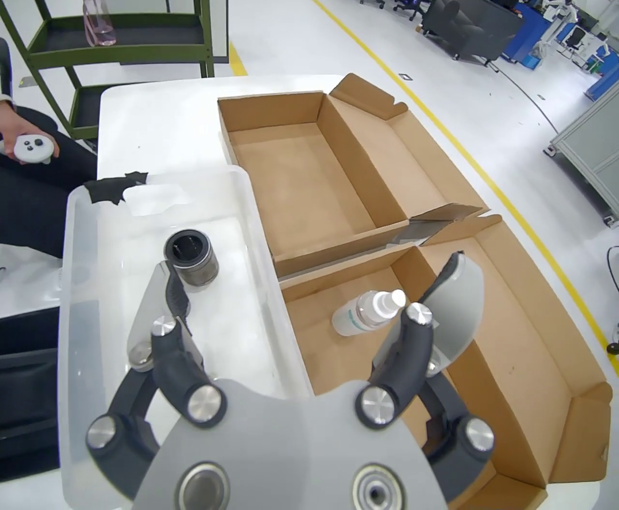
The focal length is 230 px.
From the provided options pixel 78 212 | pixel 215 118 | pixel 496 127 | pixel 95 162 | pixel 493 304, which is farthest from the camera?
pixel 496 127

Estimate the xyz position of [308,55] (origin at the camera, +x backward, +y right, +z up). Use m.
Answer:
(-1.885, 0.066, 1.612)

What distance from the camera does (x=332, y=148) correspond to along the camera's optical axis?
465mm

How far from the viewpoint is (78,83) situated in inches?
41.42

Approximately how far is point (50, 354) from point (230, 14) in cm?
292.6

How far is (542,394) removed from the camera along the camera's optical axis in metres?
0.273

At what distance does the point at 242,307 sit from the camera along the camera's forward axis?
12.24 inches

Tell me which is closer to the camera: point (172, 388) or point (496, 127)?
point (172, 388)

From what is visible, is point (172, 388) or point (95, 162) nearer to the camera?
point (172, 388)

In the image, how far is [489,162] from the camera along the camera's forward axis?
5.294ft

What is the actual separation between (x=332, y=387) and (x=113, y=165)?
1.586ft

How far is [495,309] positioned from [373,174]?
0.908 feet

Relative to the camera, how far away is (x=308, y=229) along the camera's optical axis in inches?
14.81

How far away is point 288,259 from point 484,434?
233 mm

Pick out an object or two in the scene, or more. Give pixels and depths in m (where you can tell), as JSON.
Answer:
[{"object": "spray bottle", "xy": [363, 314], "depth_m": 0.231}, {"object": "dark bearing sleeve", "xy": [192, 258]}]

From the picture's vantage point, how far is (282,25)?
2.115 meters

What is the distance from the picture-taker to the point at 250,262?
0.340 metres

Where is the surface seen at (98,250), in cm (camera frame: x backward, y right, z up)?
(-28.7, -26.0, -0.6)
